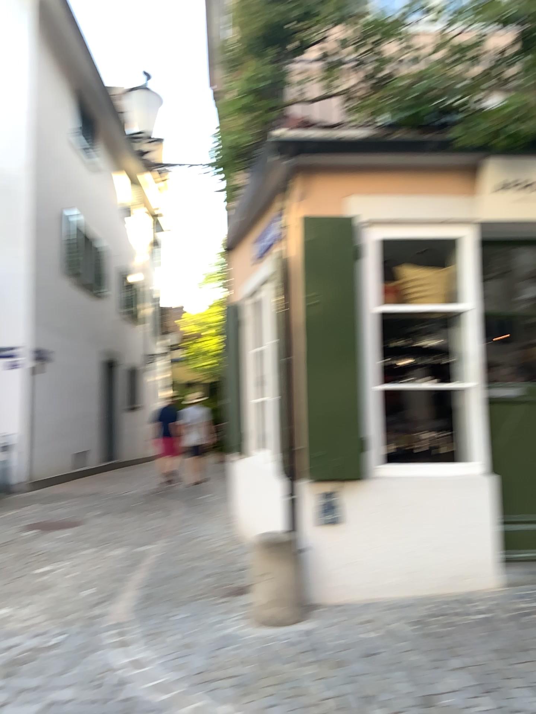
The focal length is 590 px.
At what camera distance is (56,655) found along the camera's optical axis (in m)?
3.15

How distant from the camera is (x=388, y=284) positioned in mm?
4066

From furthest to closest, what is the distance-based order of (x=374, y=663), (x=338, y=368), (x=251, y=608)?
(x=338, y=368) → (x=251, y=608) → (x=374, y=663)

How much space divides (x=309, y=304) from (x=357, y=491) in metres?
1.22

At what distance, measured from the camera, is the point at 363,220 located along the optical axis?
3.91m

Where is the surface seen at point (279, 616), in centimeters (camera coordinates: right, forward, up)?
(7, 331, -149)

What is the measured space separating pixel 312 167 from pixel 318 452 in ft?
6.16

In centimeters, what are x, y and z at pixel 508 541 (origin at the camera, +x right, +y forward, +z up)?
(170, 419, -135)

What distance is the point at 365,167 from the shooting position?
3.93 meters

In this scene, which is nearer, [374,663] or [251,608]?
[374,663]

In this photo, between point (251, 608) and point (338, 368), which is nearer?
point (251, 608)

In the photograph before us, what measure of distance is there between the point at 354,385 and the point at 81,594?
243 cm

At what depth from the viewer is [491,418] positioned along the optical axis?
4172 mm

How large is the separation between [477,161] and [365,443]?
1981 millimetres

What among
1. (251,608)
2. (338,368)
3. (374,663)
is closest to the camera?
(374,663)

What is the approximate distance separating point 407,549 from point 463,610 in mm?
476

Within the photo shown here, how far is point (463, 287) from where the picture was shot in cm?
396

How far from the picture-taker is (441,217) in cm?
397

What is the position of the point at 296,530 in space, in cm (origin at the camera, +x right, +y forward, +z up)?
(18, 378, -115)

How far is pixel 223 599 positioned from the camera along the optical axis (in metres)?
3.81

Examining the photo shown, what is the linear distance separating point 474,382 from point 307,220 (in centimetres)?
151

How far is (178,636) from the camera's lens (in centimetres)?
327
